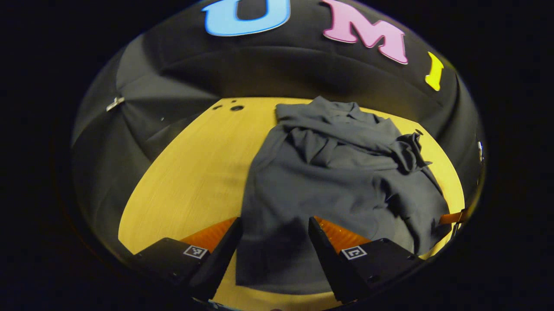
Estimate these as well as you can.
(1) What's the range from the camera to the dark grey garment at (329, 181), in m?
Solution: 0.215 m
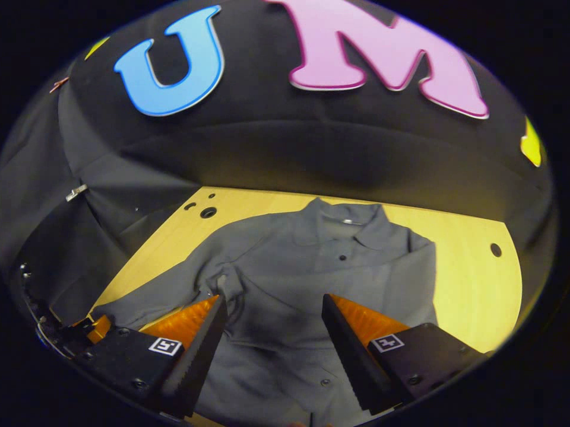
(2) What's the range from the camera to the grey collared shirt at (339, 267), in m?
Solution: 0.344 m
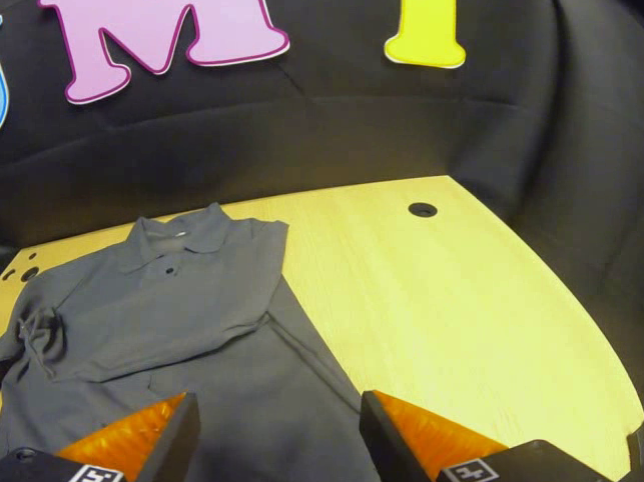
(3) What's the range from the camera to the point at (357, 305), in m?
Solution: 0.399 m
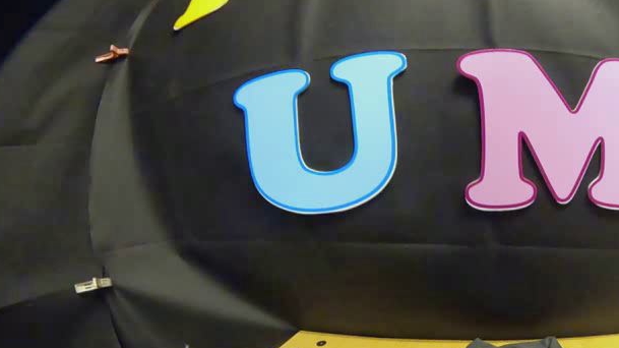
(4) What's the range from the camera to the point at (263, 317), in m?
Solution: 0.737 m
